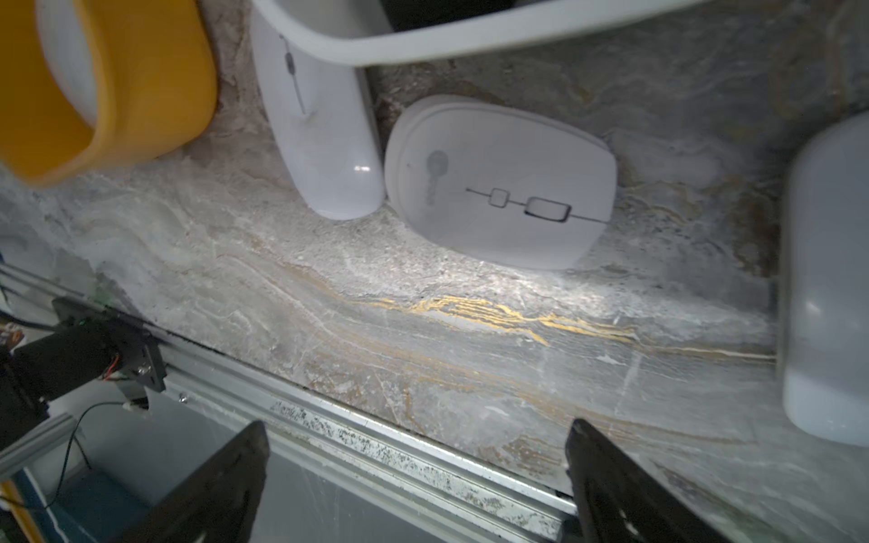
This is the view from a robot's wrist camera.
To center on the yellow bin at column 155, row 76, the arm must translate left.
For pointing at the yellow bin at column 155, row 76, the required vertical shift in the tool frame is up.
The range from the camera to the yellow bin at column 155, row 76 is 6.4in.
